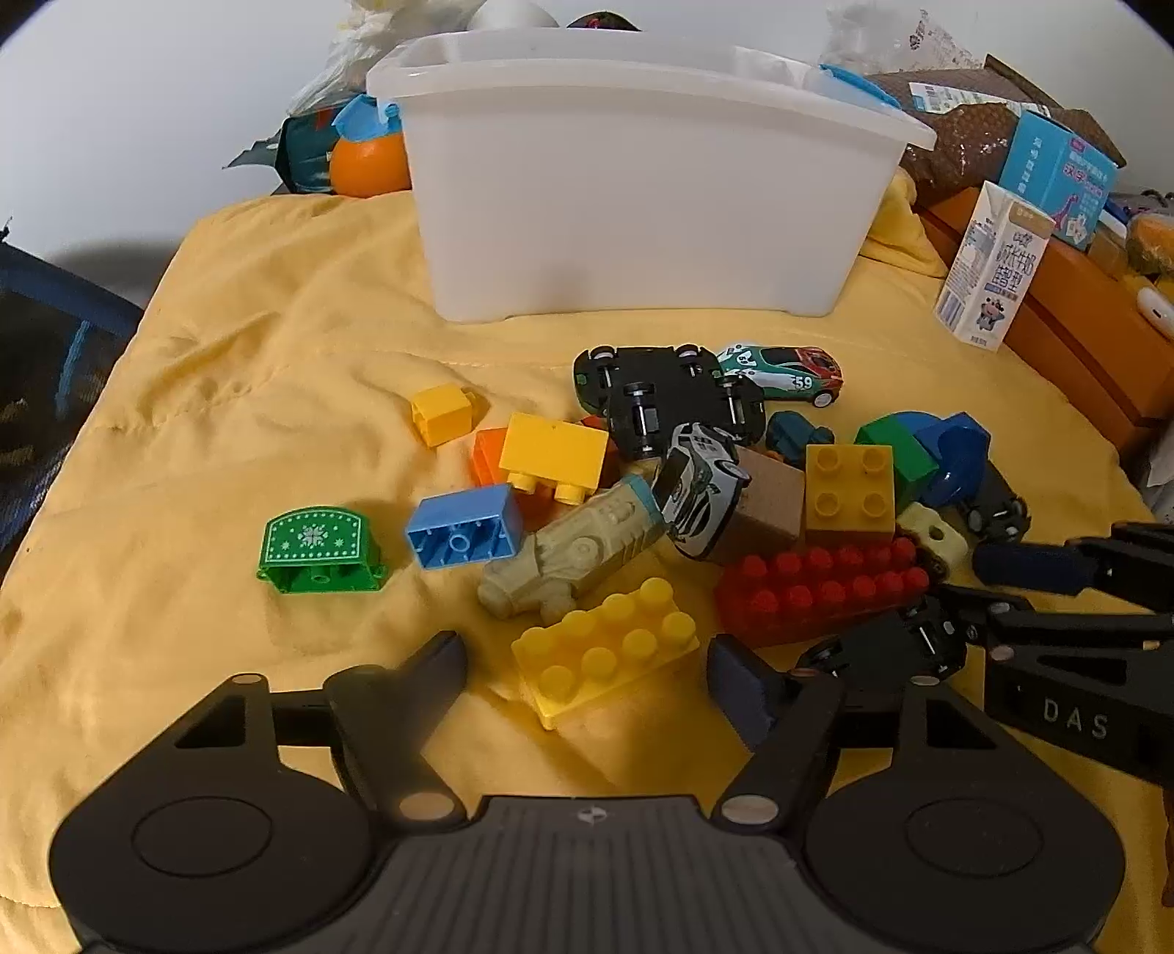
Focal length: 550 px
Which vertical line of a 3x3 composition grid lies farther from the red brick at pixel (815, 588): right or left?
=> Left.
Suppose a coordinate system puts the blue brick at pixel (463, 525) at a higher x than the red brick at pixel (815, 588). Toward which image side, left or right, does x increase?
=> Left.
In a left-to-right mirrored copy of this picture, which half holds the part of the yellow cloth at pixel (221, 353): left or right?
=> Right.
